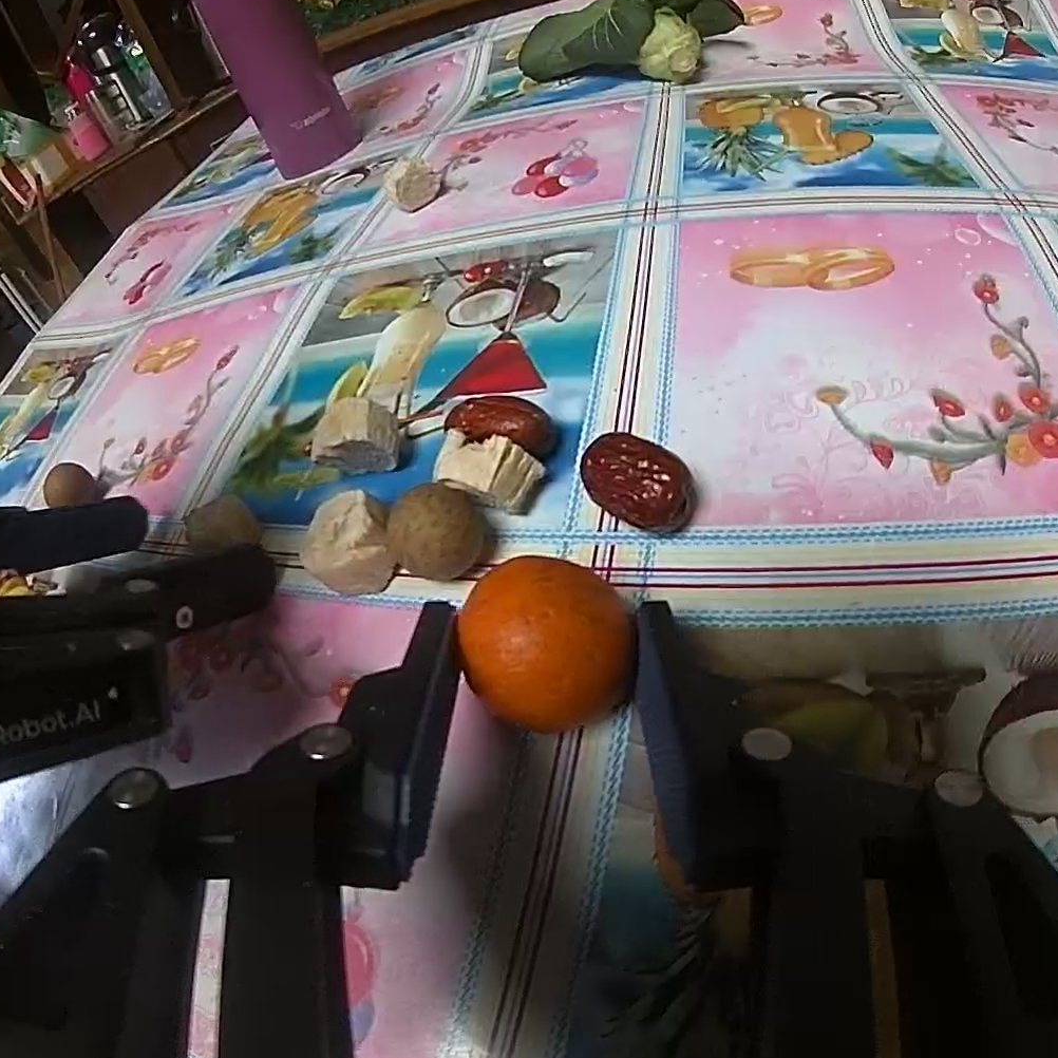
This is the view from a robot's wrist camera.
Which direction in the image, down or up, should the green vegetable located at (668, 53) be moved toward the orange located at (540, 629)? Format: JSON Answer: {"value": "down"}
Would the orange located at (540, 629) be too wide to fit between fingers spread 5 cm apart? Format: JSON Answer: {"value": false}
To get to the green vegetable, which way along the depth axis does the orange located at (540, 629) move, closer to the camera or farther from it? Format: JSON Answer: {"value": "farther"}
